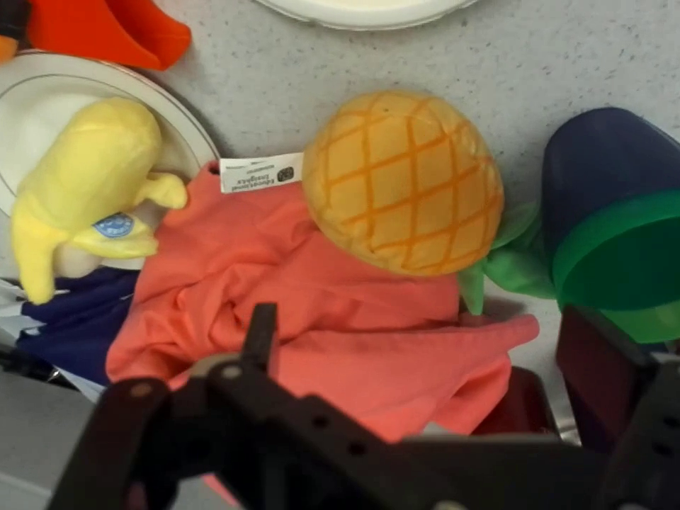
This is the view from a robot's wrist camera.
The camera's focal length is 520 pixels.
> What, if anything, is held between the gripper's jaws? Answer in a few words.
Nothing, as far as visible.
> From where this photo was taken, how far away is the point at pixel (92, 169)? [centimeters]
Close to 24.3 cm.
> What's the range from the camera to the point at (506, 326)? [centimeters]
Depth: 34.6 cm.
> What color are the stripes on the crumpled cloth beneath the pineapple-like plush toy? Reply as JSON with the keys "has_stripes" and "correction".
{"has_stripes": false, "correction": "The cloth has no stripes; it is a plain coral color."}
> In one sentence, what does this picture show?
A robot gripper hovers over a cluttered speckled surface with plush toys, a crumpled coral cloth, plates and a blue and green cup.
